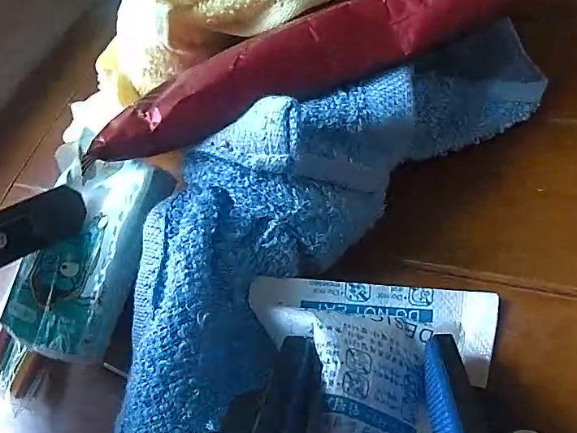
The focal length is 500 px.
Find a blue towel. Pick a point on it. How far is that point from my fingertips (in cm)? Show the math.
Where the fingertips would meet: at (368, 359), depth: about 12.9 cm
Blue towel: at (276, 196), depth: about 12.6 cm
Forward = object depth - fingertip depth = 12.6 - 12.9 = -0.3 cm
Right of the fingertips: about -2.3 cm
Down from the fingertips: about -4.3 cm
Straight-line distance = sqrt(forward^2 + right^2 + down^2) = sqrt((-0.3)^2 + (-2.3)^2 + (-4.3)^2) = 4.9 cm
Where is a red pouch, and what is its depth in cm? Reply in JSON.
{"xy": [344, 42], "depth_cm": 13.1}
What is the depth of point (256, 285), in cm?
12.6
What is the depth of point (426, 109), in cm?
14.8
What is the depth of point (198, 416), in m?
0.11
